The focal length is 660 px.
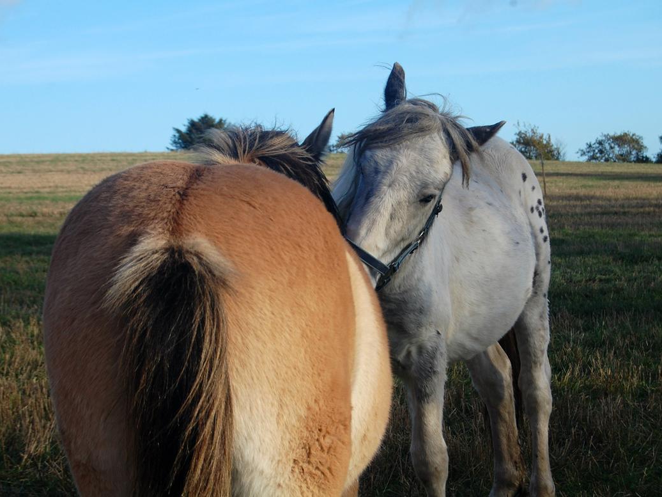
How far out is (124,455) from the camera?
1430 mm

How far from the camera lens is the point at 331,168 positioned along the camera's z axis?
3247 centimetres

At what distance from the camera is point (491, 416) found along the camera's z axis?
425 centimetres

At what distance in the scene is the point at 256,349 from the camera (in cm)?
146

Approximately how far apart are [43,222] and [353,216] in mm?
16523

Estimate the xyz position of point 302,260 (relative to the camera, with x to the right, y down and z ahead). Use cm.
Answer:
(-7, 3, 160)

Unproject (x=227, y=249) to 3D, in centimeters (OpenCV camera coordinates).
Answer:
(-23, 0, 150)

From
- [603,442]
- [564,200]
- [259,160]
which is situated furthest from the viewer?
[564,200]

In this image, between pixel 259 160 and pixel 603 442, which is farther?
pixel 603 442

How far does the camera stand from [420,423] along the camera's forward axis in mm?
3138

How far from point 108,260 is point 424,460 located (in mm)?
2141

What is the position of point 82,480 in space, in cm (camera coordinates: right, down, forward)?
(-56, 52, 150)

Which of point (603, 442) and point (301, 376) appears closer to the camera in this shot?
point (301, 376)

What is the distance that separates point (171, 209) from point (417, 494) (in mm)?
2789

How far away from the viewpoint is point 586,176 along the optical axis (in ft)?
121

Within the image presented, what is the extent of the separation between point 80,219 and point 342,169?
1.86 metres

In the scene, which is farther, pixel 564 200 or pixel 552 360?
pixel 564 200

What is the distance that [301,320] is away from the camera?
154cm

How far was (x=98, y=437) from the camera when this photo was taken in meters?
1.44

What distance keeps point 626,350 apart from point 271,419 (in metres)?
5.09

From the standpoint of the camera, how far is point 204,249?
57.1 inches

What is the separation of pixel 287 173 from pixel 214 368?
1186 millimetres

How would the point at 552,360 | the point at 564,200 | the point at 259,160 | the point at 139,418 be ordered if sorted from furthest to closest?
1. the point at 564,200
2. the point at 552,360
3. the point at 259,160
4. the point at 139,418
